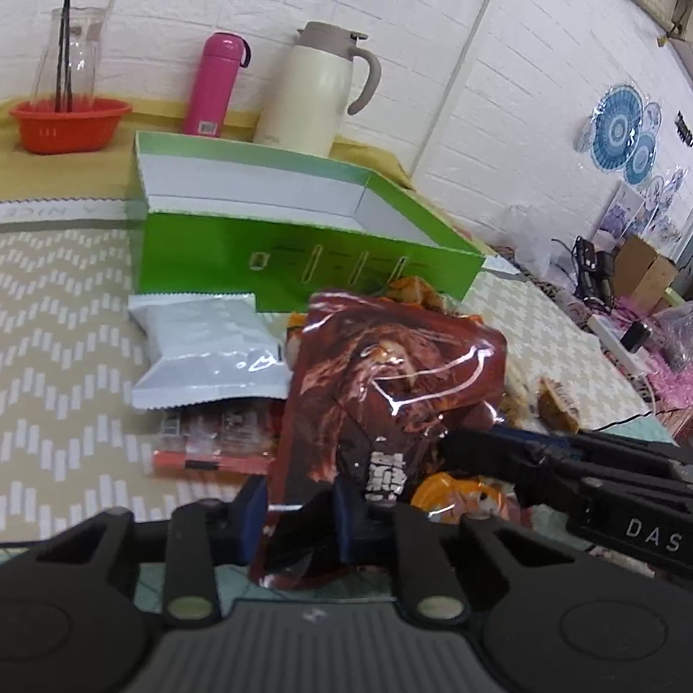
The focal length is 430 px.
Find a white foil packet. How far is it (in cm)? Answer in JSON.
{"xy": [210, 347], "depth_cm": 18.8}
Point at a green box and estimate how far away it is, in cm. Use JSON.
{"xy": [280, 225], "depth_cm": 24.1}
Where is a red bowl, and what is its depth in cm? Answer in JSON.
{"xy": [83, 130], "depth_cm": 41.0}
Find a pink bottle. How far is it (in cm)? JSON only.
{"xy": [226, 52], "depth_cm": 48.2}
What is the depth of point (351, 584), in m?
0.16
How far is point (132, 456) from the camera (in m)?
0.17
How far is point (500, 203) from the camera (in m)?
0.98
